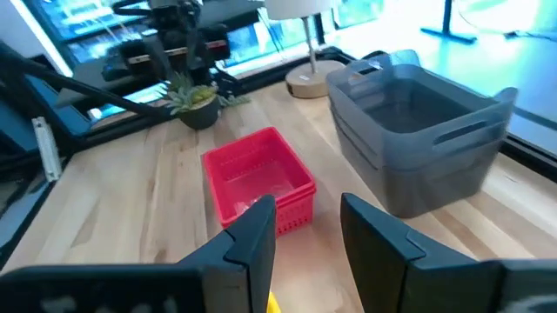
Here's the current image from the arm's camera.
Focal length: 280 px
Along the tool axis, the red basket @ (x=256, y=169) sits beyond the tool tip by 32 cm.
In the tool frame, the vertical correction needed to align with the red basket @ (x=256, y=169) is 12 cm down.
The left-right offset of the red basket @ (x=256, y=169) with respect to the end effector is 5 cm to the left.
